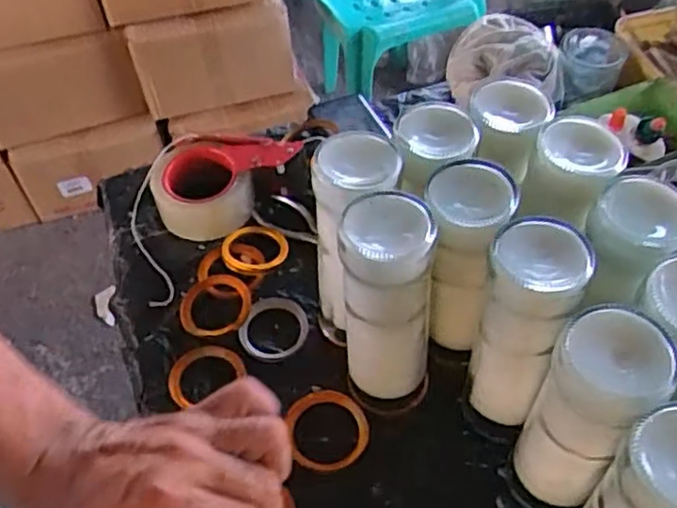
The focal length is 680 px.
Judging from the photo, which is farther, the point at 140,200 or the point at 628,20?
the point at 628,20

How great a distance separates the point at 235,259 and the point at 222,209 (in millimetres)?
62

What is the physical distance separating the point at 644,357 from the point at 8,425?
35.1 centimetres

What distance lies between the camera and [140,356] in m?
0.65

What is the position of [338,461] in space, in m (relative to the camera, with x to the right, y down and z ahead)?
(0.000, 0.174, 0.571)

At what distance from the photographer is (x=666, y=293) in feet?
1.42

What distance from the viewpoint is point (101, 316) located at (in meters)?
1.43

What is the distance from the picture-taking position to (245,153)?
2.399ft

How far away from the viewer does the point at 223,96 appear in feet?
5.05

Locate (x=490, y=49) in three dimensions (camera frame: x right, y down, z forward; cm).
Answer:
(18.4, -24.8, 82.4)

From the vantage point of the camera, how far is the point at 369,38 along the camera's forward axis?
4.651 feet

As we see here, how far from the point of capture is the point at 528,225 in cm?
47.5

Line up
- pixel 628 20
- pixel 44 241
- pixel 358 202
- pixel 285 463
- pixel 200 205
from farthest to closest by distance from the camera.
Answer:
pixel 44 241 > pixel 628 20 > pixel 200 205 > pixel 358 202 > pixel 285 463

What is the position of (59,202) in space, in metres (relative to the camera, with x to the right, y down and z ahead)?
(-0.649, -0.119, 1.583)

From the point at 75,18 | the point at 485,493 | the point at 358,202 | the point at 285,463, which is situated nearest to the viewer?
the point at 285,463

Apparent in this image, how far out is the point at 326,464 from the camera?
56.8cm

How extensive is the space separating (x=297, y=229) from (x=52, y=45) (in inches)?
35.55

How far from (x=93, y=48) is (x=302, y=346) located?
40.05 inches

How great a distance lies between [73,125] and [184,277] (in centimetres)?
94.6

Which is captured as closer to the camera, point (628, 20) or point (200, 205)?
point (200, 205)

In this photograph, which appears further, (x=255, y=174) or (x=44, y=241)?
(x=44, y=241)

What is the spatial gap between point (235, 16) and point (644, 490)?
1278 millimetres

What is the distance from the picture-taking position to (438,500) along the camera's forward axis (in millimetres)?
552
